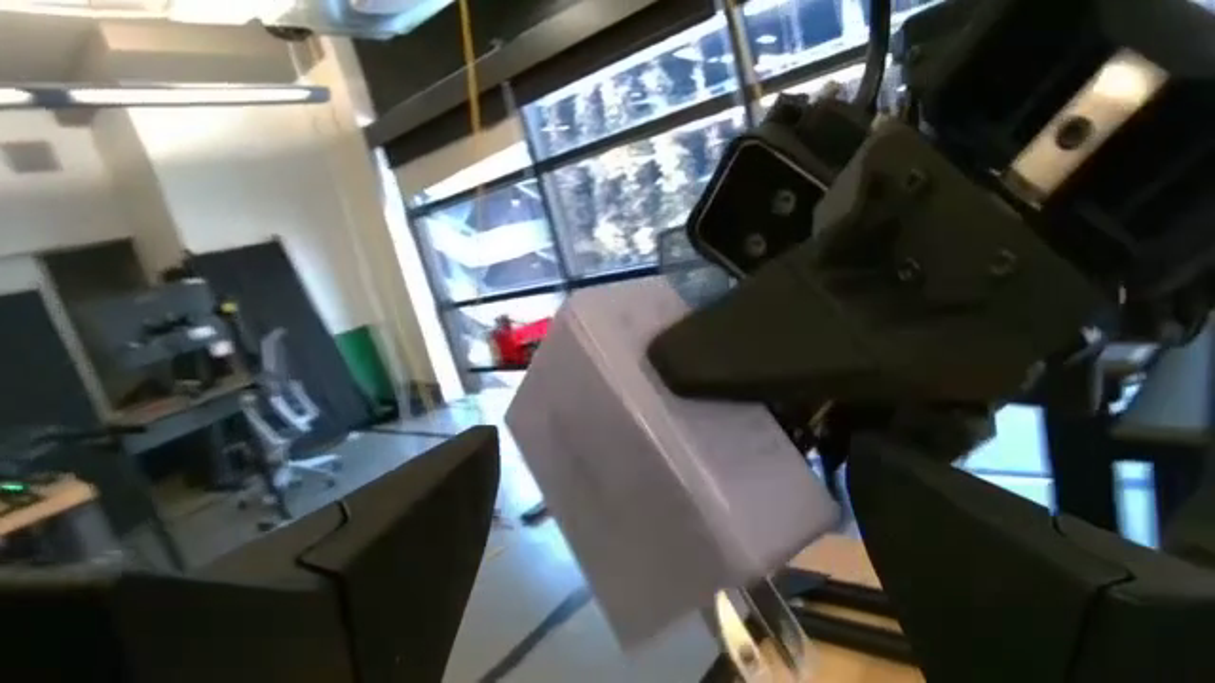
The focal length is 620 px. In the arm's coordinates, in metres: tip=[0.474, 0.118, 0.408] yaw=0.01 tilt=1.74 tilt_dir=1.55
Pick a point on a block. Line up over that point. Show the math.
Block: pixel (646, 456)
Spot straight below the gripper: (669, 455)
Error right in the image: about -0.004 m
Error up in the image: about -0.010 m
Image right, in the arm's axes = (cos(yaw), sin(yaw)) = (cos(0.01), sin(0.01)) = (1.000, 0.010)
Image up, in the arm's axes = (-sin(yaw), cos(yaw)) = (-0.010, 1.000)
Move = error right * image right + error up * image up = -0.004 * (1.000, 0.010) + (-0.010) * (-0.010, 1.000) = (-0.004, -0.010) m
New position = tip + move = (0.474, 0.118) + (-0.004, -0.010) = (0.470, 0.108) m
Distance to move = sqrt((-0.004)^2 + (-0.010)^2) = 0.011 m
Already lined up (within 0.02 m)? 0.011 < 0.02, so yes
